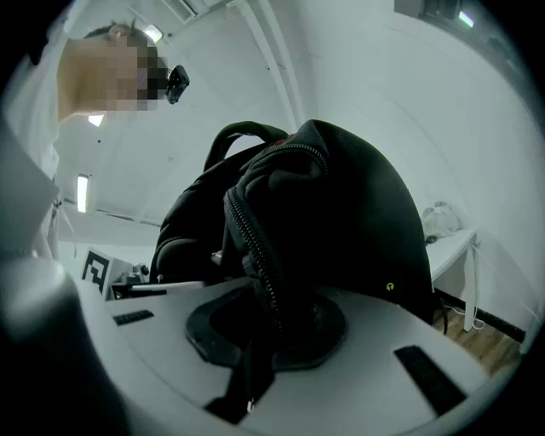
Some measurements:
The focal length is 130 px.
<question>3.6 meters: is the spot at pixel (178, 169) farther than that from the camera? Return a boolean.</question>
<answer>false</answer>
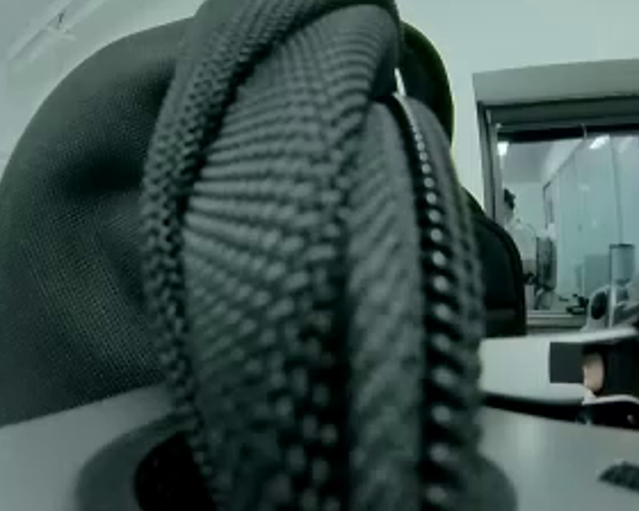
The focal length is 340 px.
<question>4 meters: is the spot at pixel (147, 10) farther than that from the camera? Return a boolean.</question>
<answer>false</answer>
